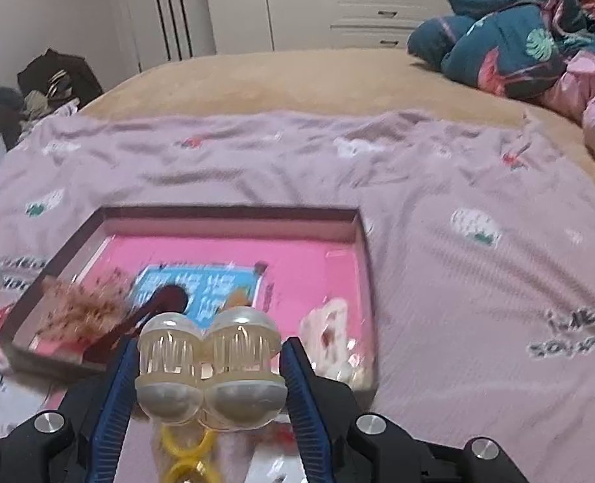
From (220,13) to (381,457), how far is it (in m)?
2.84

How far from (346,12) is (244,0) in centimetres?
68.3

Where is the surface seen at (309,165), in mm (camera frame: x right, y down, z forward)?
(18, -106, 555)

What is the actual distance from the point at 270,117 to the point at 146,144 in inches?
9.16

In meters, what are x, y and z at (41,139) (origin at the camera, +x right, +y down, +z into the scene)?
(-0.562, -0.239, 0.739)

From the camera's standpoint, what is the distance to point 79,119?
0.81 meters

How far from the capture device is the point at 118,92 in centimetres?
115.4

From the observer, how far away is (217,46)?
250.2cm

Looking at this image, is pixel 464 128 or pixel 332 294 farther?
pixel 464 128

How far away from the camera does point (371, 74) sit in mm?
1179

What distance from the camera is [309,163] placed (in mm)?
564

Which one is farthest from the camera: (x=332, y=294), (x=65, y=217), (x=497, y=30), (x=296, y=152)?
(x=497, y=30)

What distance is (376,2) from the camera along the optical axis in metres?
2.28

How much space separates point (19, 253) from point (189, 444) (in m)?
0.35

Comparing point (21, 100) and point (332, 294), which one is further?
point (21, 100)

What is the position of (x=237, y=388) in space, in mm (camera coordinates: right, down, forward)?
(-15, 40, 103)

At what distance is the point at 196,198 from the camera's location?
497mm

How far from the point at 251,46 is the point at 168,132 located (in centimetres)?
213.7

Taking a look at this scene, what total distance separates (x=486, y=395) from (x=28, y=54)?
2.69 m

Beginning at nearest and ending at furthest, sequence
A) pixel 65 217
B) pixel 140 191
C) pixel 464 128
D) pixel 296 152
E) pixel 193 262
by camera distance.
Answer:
1. pixel 193 262
2. pixel 65 217
3. pixel 140 191
4. pixel 296 152
5. pixel 464 128

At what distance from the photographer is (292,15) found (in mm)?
2364

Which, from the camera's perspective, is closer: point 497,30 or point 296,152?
point 296,152

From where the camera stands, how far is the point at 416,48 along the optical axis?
129.4 cm
